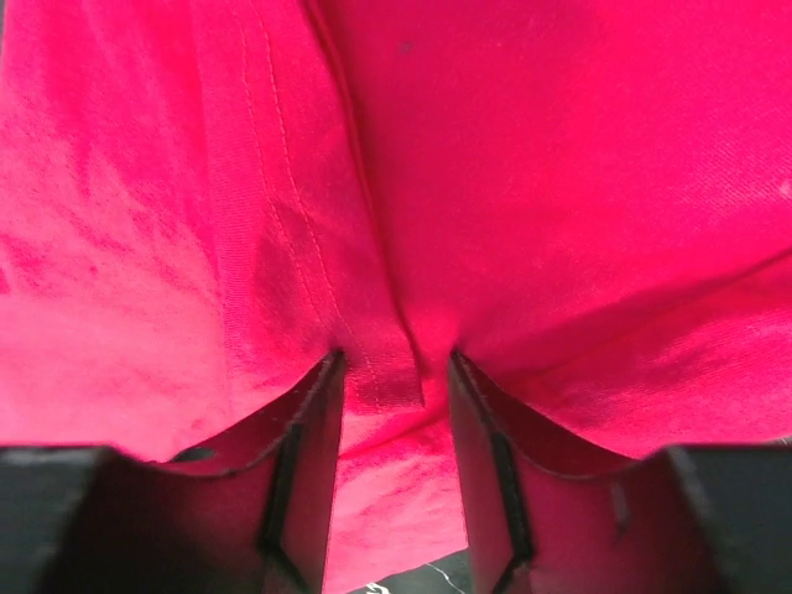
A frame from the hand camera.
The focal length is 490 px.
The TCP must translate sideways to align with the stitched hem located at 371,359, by 7 mm left.
